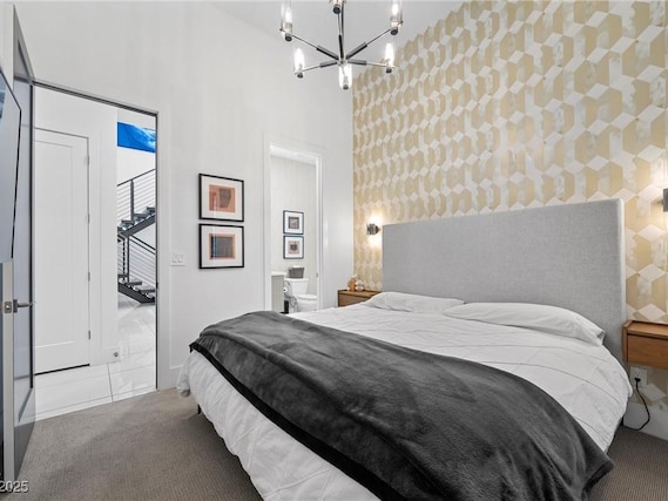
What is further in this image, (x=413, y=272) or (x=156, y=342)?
(x=413, y=272)

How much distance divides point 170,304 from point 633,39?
402cm

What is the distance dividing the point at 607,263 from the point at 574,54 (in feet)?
5.27

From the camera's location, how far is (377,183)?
13.9 feet

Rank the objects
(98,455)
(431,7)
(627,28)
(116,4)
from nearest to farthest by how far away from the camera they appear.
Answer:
(98,455) → (627,28) → (116,4) → (431,7)

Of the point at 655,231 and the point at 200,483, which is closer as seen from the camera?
the point at 200,483

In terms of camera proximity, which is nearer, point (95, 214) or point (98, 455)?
point (98, 455)

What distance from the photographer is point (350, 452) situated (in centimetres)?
103

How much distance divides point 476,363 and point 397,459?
0.70m

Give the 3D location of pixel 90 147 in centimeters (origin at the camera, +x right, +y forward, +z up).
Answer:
(-255, 369, 109)

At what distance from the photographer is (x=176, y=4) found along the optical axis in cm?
312

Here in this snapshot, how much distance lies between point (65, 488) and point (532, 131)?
12.5 feet

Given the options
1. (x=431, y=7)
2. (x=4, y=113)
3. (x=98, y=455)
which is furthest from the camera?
(x=431, y=7)

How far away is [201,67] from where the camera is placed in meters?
3.28

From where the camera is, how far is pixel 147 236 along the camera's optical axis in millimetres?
7857

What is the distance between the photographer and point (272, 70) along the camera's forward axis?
378 cm

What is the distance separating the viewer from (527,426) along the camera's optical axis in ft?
3.46

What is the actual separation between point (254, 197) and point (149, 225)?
17.2ft

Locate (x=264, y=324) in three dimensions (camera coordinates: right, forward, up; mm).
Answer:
(-444, 2242, -475)

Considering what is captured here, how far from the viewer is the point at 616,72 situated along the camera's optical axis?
242 cm

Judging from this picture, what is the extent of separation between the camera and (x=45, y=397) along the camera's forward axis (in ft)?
9.32

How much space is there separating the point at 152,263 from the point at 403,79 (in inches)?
268

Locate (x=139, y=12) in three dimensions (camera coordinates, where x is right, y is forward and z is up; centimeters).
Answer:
(-163, 294, 200)
